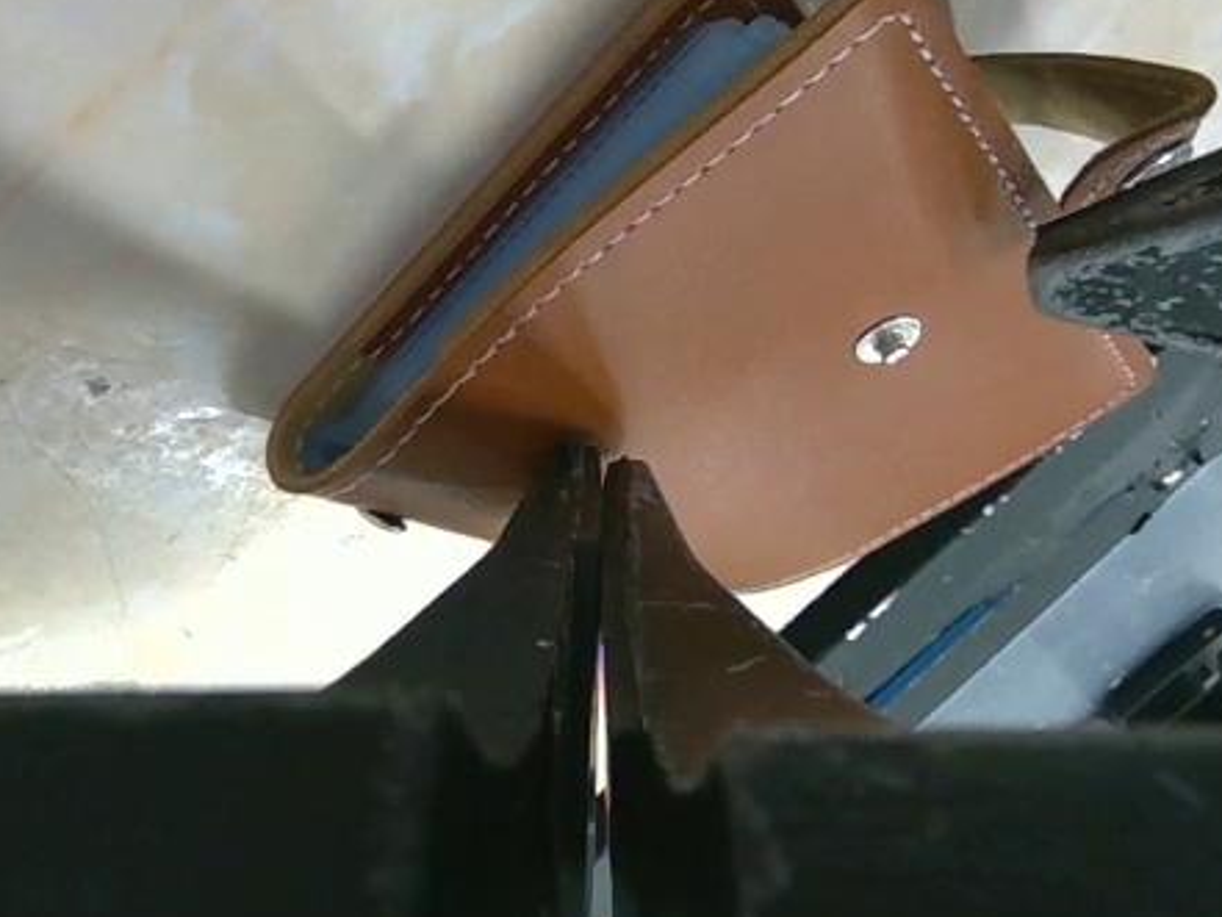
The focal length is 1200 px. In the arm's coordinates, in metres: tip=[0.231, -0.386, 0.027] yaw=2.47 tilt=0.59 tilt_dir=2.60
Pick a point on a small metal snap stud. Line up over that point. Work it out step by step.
Small metal snap stud: pixel (882, 347)
Where the gripper would land: (536, 418)
Error right in the picture ≈ 0.039 m
Error up in the picture ≈ 0.010 m
Picture right, in the arm's axes = (cos(yaw), sin(yaw)) = (cos(2.47), sin(2.47)) = (-0.783, 0.622)
Picture up, in the arm's axes = (-sin(yaw), cos(yaw)) = (-0.622, -0.783)
Move = error right × picture right + error up × picture up = 0.039 × (-0.783, 0.622) + 0.010 × (-0.622, -0.783) = (-0.037, 0.016) m
New position = tip + move = (0.231, -0.386) + (-0.037, 0.016) = (0.194, -0.370) m
Length of the move = √((-0.037)² + 0.016²) = 0.040 m
Lined up already (within 0.02 m)? 0.040 ≥ 0.02, so no
